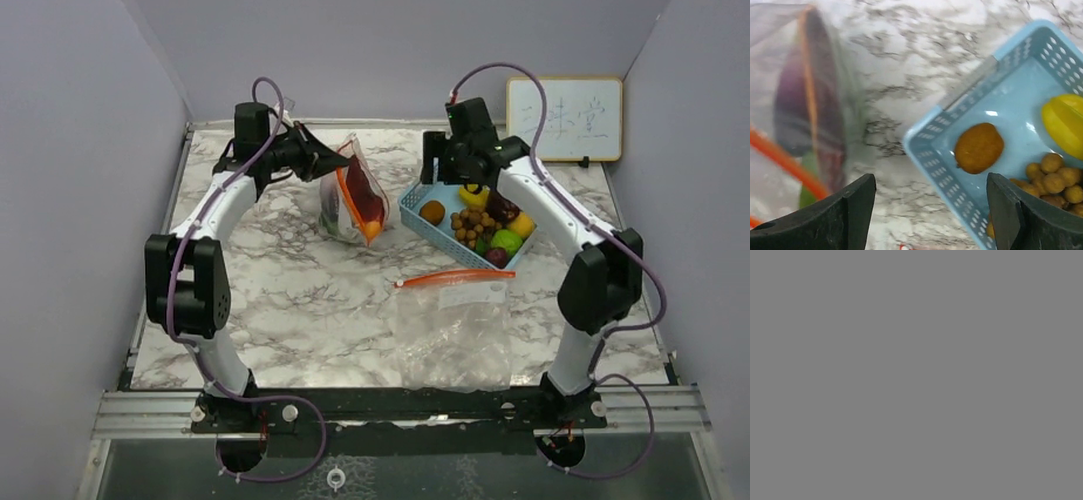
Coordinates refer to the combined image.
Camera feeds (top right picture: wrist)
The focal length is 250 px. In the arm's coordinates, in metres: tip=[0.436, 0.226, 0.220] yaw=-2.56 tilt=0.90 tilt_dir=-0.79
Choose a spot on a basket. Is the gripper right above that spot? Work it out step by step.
Basket: pixel (935, 159)
Where the gripper would land: (965, 161)
Offset right in the picture ≈ -0.043 m
Offset up in the picture ≈ 0.002 m
Picture right, in the arm's axes = (cos(yaw), sin(yaw)) = (cos(-2.56), sin(-2.56)) = (-0.836, -0.549)
Picture up, in the arm's axes = (-sin(yaw), cos(yaw)) = (0.549, -0.836)
Move = offset right · picture right + offset up · picture up = -0.043 · (-0.836, -0.549) + 0.002 · (0.549, -0.836) = (0.037, 0.022) m
New position = tip + move = (0.436, 0.226) + (0.037, 0.022) = (0.473, 0.248) m
Distance to move = √(0.037² + 0.022²) = 0.043 m
Lined up (within 0.02 m)? 0.043 ≥ 0.02, so no
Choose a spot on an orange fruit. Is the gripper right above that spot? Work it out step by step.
Orange fruit: pixel (978, 148)
Where the gripper would land: (965, 161)
Offset right in the picture ≈ 0.016 m
Offset up in the picture ≈ 0.016 m
Picture right, in the arm's axes = (cos(yaw), sin(yaw)) = (cos(-2.56), sin(-2.56)) = (-0.836, -0.549)
Picture up, in the arm's axes = (-sin(yaw), cos(yaw)) = (0.549, -0.836)
Move = offset right · picture right + offset up · picture up = 0.016 · (-0.836, -0.549) + 0.016 · (0.549, -0.836) = (-0.005, -0.022) m
New position = tip + move = (0.436, 0.226) + (-0.005, -0.022) = (0.431, 0.204) m
Distance to move = √((-0.005)² + (-0.022)²) = 0.023 m
Lined up (within 0.02 m)? 0.023 ≥ 0.02, so no
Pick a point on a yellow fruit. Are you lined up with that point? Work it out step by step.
Yellow fruit: pixel (1076, 125)
Where the gripper would land: (965, 161)
Offset right in the picture ≈ 0.128 m
Offset up in the picture ≈ 0.042 m
Picture right, in the arm's axes = (cos(yaw), sin(yaw)) = (cos(-2.56), sin(-2.56)) = (-0.836, -0.549)
Picture up, in the arm's axes = (-sin(yaw), cos(yaw)) = (0.549, -0.836)
Move = offset right · picture right + offset up · picture up = 0.128 · (-0.836, -0.549) + 0.042 · (0.549, -0.836) = (-0.084, -0.105) m
New position = tip + move = (0.436, 0.226) + (-0.084, -0.105) = (0.352, 0.121) m
Distance to move = √((-0.084)² + (-0.105)²) = 0.134 m
Lined up (within 0.02 m)? 0.134 ≥ 0.02, so no
